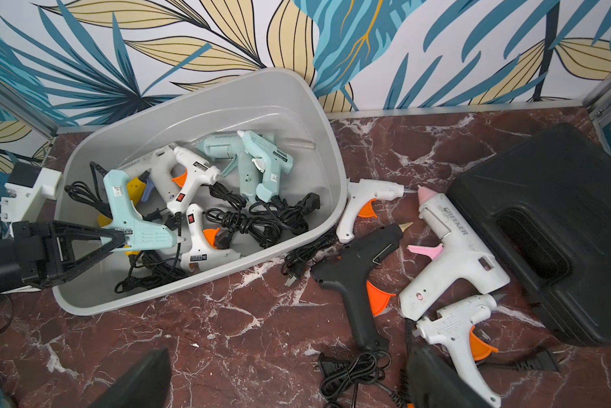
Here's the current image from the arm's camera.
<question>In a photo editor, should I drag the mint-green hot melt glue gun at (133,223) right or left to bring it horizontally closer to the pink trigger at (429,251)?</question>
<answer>right</answer>
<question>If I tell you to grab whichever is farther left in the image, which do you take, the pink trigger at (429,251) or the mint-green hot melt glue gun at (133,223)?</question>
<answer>the mint-green hot melt glue gun</answer>
